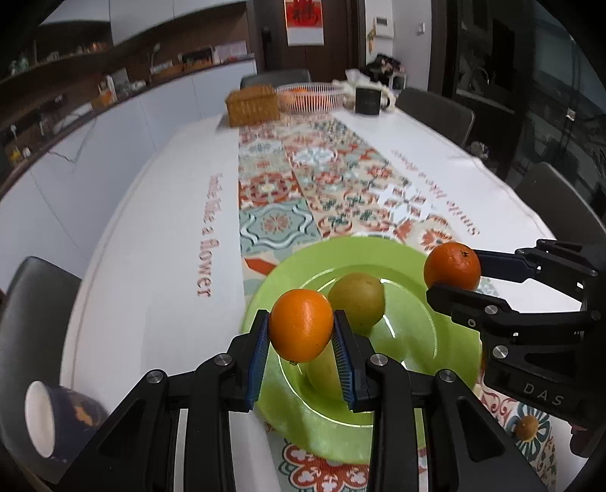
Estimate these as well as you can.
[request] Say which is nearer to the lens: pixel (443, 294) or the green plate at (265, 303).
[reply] pixel (443, 294)
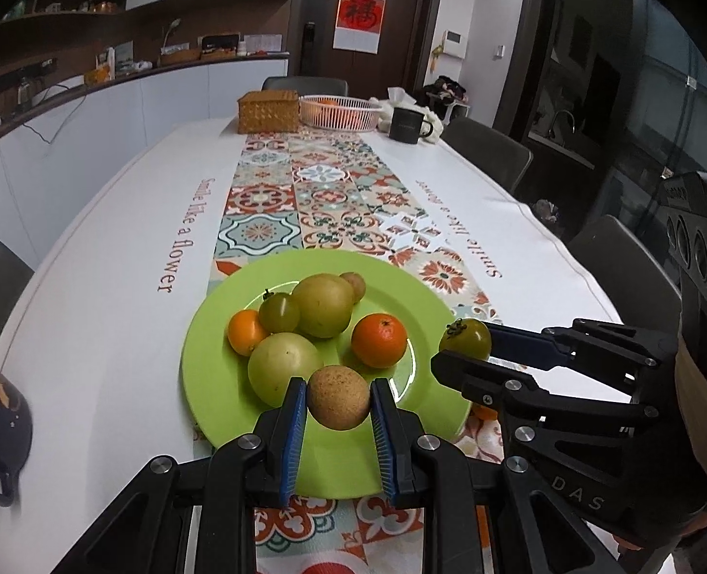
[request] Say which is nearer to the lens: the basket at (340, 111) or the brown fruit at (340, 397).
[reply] brown fruit
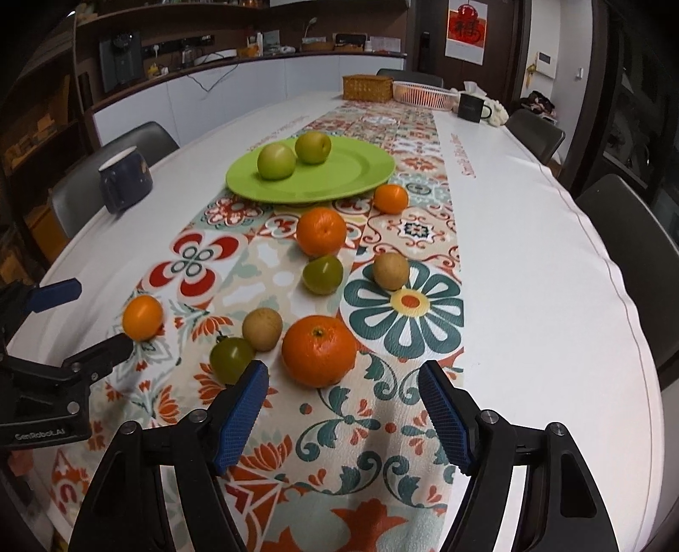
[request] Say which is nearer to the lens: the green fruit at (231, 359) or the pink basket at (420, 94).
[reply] green fruit
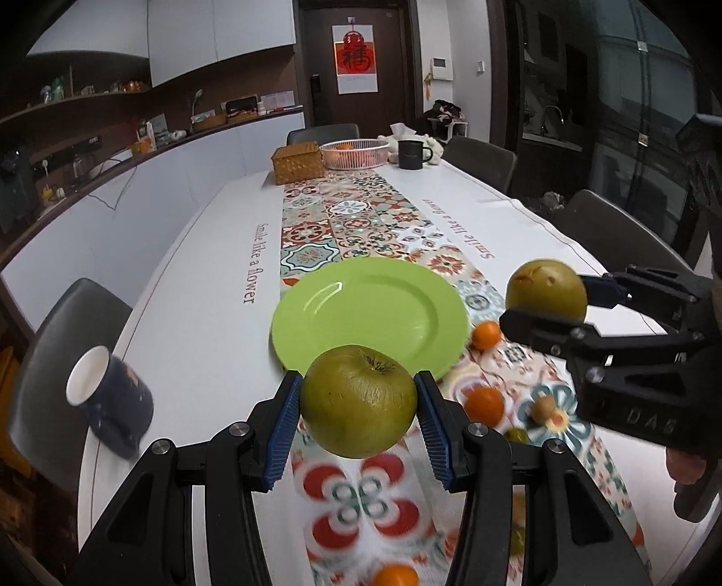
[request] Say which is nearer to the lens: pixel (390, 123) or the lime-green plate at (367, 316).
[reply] lime-green plate at (367, 316)
